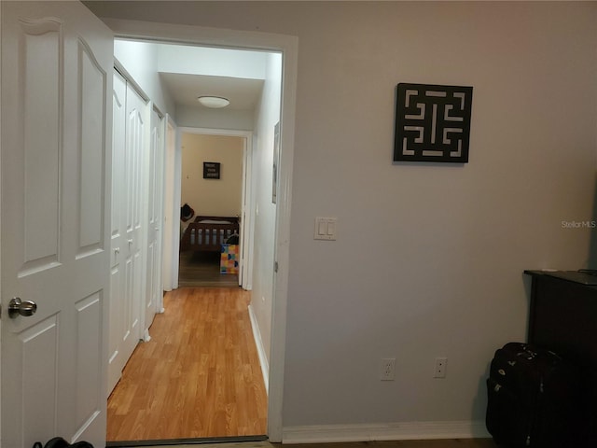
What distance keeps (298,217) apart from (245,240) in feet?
10.3

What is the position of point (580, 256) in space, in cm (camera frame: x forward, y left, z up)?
(208, -149, -17)

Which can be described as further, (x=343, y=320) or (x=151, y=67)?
(x=151, y=67)

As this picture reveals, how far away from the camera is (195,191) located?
7.99 metres

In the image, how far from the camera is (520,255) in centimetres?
207

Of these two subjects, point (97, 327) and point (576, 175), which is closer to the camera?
point (97, 327)

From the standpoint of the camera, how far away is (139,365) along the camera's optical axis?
9.24 feet

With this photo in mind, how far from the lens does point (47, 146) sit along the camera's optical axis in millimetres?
1311

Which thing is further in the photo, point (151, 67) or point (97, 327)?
point (151, 67)

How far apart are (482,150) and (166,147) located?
3.16m

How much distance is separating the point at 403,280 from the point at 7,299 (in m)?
1.63

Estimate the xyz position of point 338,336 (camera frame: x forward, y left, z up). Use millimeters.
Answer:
(1997, -200, -568)

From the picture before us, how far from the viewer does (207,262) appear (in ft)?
22.1

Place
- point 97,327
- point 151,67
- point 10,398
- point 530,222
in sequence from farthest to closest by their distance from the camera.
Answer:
point 151,67 → point 530,222 → point 97,327 → point 10,398

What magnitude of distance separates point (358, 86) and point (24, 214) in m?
1.47

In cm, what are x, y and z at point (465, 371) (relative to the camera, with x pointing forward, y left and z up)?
(208, -88, -77)

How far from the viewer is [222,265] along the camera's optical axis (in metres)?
5.91

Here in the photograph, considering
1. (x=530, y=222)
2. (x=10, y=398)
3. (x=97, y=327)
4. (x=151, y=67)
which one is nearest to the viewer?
(x=10, y=398)

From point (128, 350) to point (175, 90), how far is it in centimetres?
254

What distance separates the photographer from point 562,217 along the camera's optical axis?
6.80 feet

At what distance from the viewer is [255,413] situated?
7.37ft

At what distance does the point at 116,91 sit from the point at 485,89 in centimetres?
199

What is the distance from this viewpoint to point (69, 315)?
150cm
